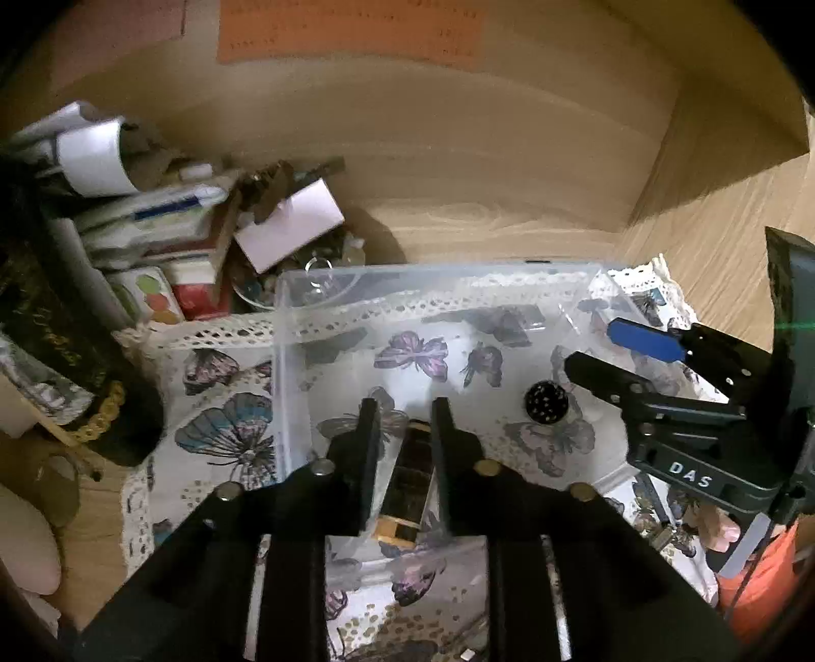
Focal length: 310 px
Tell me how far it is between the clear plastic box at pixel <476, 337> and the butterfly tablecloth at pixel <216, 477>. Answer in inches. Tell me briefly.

It comes to 8.7in.

